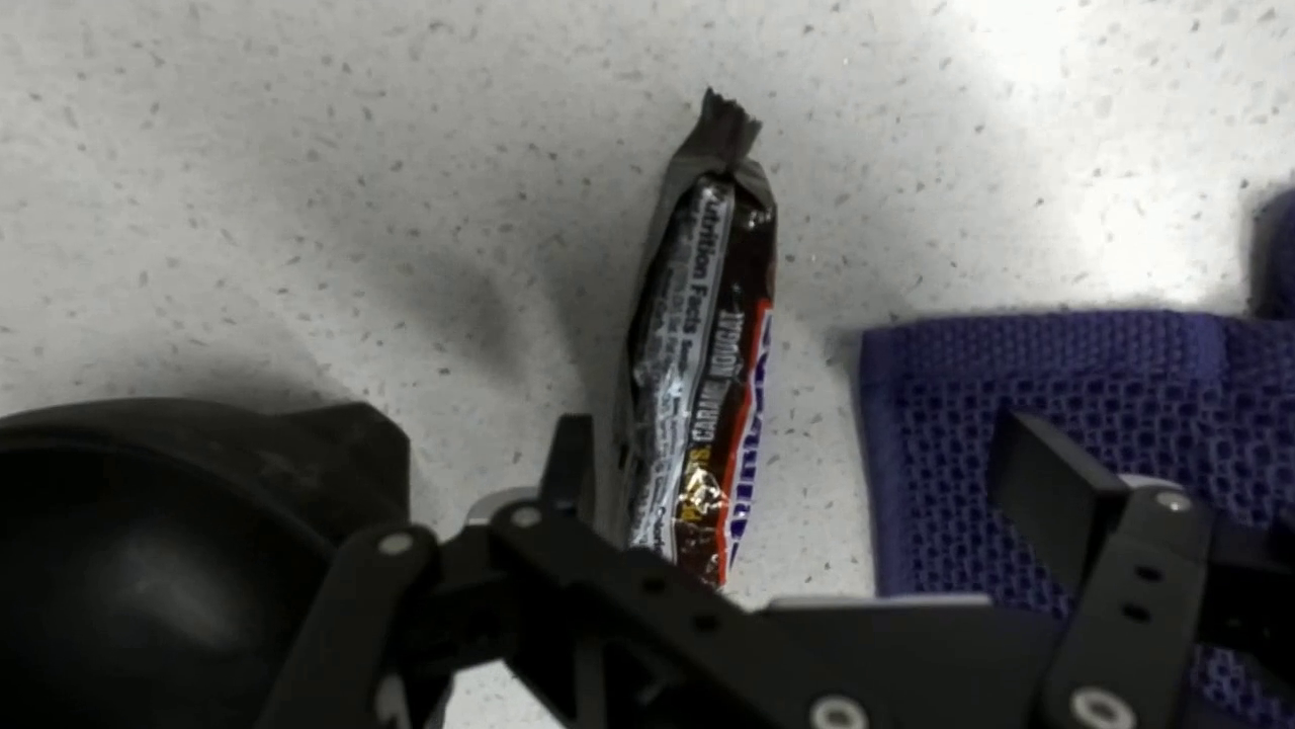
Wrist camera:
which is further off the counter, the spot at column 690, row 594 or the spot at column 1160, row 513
The spot at column 690, row 594

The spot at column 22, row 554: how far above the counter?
3.1 centimetres

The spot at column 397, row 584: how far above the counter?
9.4 centimetres

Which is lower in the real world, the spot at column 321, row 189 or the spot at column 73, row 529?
The spot at column 321, row 189

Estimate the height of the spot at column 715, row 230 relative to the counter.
3.0 centimetres

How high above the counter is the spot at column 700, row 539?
2.1 centimetres

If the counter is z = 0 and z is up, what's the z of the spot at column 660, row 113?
0.0 centimetres

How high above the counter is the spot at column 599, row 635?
9.8 centimetres

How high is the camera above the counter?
17.0 centimetres

